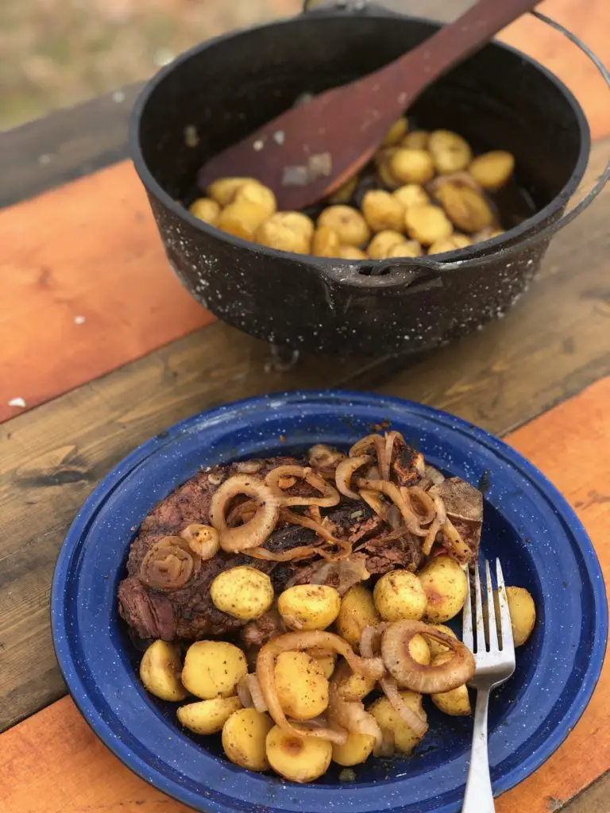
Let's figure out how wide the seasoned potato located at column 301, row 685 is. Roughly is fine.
~4 cm

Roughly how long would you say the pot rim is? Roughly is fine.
~25 cm

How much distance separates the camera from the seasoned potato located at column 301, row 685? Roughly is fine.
~61 cm

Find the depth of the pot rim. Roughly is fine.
~64 cm

